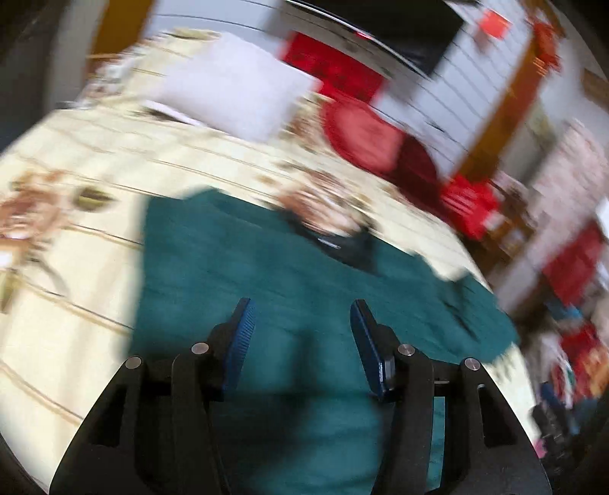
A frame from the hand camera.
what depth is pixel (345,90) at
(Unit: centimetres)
87.8 cm.
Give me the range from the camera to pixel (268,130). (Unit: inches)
24.1 in.
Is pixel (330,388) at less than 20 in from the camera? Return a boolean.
True
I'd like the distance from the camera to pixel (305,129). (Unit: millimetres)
841 mm.
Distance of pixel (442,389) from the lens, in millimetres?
62 mm.
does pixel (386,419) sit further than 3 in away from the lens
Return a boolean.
True
